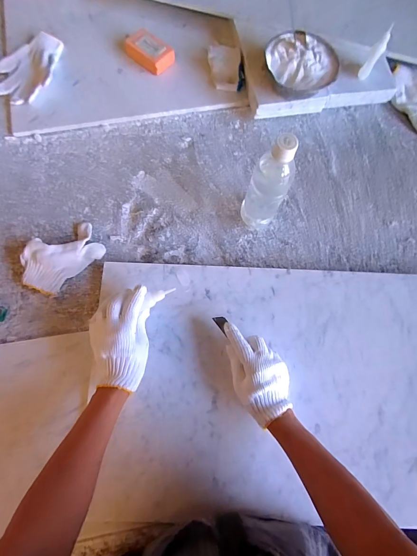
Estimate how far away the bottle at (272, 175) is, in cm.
47.5
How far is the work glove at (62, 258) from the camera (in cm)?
51.2
